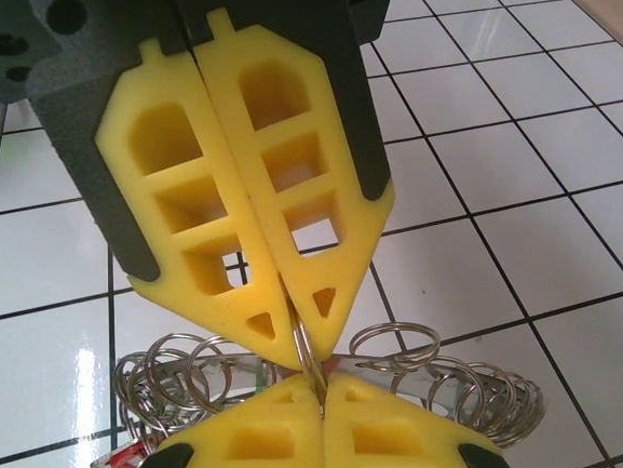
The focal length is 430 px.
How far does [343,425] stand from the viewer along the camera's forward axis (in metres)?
0.068

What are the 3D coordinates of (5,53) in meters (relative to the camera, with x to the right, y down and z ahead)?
(-0.055, -0.033, 0.078)

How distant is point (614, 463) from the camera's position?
264 mm

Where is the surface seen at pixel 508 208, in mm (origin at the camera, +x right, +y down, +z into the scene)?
(174, -23, 375)

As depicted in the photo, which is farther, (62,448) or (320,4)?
(62,448)

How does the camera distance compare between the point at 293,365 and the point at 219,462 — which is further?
the point at 293,365

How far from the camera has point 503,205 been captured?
0.377 meters

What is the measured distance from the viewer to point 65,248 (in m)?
0.342

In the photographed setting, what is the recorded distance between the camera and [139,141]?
75 millimetres

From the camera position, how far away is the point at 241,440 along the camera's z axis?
2.75 inches

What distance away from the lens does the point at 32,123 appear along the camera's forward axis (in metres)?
0.419

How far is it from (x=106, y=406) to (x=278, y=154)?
26.8 cm

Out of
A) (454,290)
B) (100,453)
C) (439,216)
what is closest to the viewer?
(100,453)

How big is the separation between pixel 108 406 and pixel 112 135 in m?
0.261

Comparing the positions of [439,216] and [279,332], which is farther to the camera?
[439,216]

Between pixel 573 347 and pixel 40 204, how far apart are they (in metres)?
0.442

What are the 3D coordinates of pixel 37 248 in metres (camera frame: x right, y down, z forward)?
(-0.221, 0.011, 0.342)

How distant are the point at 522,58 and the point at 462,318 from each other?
351mm

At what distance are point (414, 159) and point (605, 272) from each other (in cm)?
18.6

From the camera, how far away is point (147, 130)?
0.075 meters

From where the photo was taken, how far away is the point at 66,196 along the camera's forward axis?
371 mm

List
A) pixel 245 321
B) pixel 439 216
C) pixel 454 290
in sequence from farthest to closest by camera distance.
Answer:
pixel 439 216
pixel 454 290
pixel 245 321

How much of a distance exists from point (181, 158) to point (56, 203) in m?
0.341
